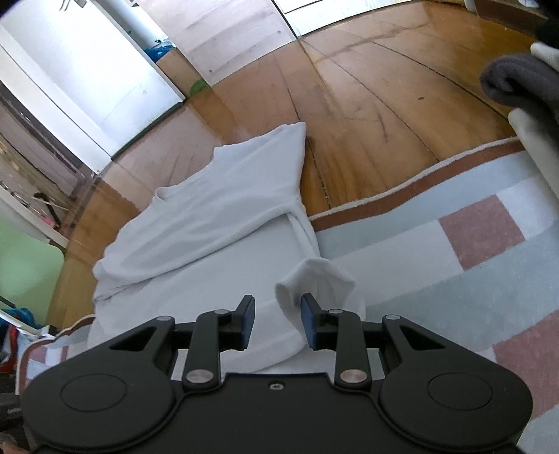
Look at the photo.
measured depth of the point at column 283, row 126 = 0.383 m.
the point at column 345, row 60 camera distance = 0.483 m.
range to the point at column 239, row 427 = 0.042 m.
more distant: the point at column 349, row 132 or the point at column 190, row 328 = The point at column 349, row 132.
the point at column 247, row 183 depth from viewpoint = 0.345 m.
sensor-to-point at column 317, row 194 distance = 0.297 m.
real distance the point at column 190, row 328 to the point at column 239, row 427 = 0.052 m.
